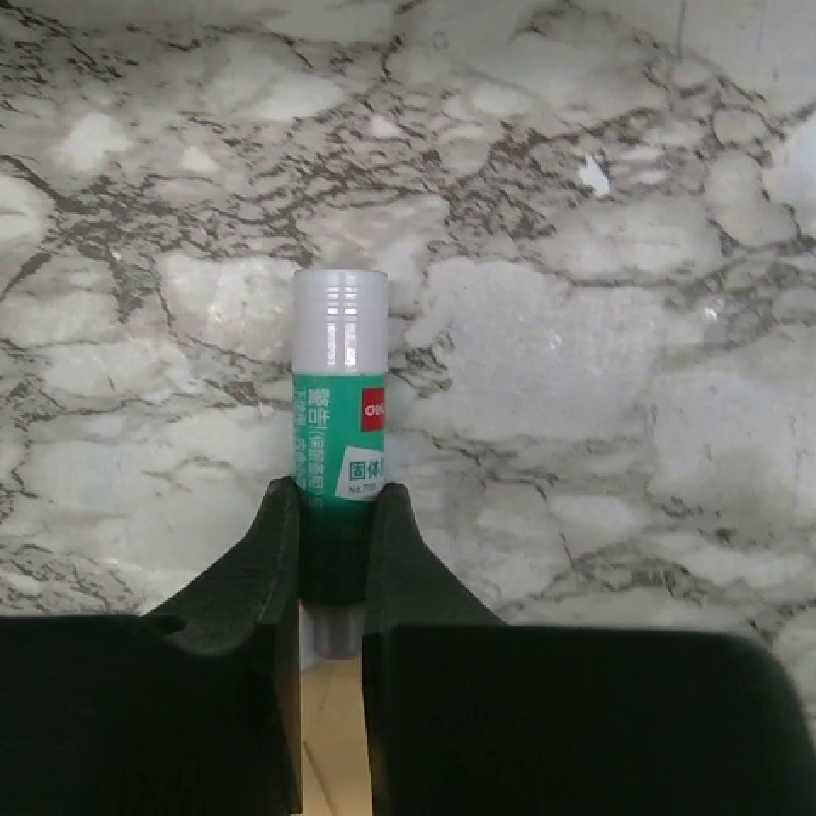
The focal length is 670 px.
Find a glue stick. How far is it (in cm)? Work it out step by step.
Pixel: (342, 305)
Edge pixels: (294, 464), (383, 464)
Span in pixels = 383 − 294 = 89 px
Real span ≈ 1.8 cm
Distance from the camera = focal length × real span / span in pixels = 670 × 1.8 / 89 = 13.6 cm
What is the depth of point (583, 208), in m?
0.152
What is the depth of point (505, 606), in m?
0.161
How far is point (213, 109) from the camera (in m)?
0.147
